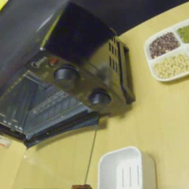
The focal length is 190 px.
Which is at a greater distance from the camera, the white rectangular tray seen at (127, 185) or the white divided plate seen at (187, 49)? The white divided plate.
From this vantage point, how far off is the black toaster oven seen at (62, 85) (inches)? 11.0 in.
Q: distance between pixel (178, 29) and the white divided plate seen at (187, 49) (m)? 0.082 m.
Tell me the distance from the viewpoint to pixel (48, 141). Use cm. 48.0 cm.
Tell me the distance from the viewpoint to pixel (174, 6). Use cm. 51.9 cm.
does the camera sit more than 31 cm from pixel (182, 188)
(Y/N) N.
